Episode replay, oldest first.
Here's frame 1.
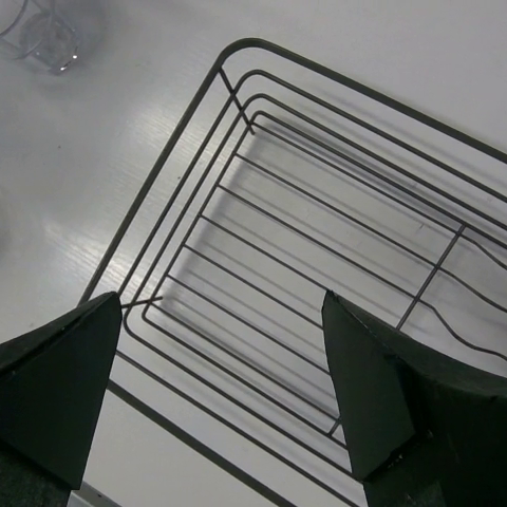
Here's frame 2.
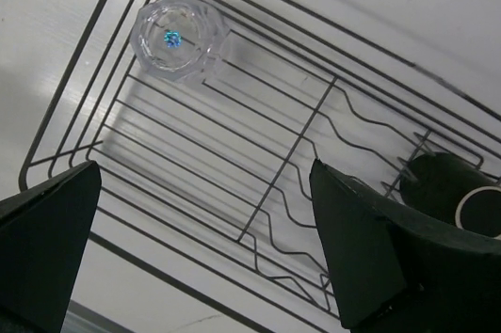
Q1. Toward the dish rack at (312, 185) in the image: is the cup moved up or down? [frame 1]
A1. Down.

